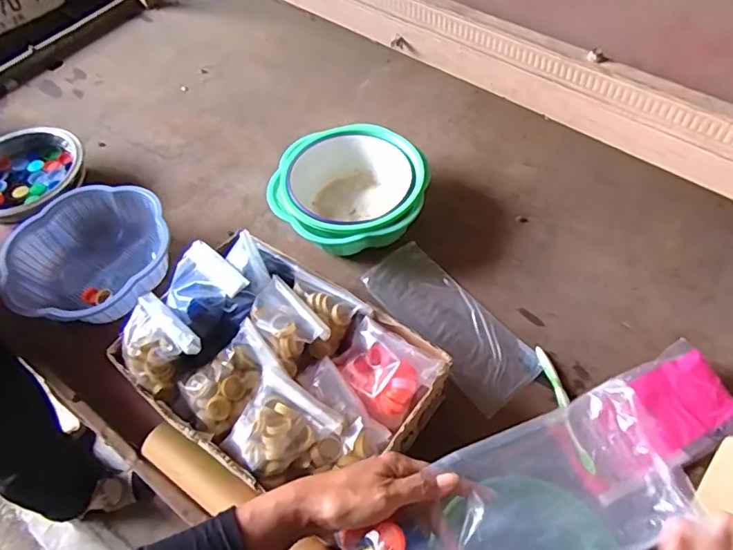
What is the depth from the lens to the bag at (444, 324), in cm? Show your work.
Edge pixels: (388, 254), (519, 391)
True span across the line of sight ≈ 29.3 cm
Apparent span = √((519 - 388)² + (391 - 254)²) = 190 px
Focal length ≈ 530 px
Distance from the camera = focal length × true span / apparent span = 530 × 29.3 / 190 = 81.7 cm
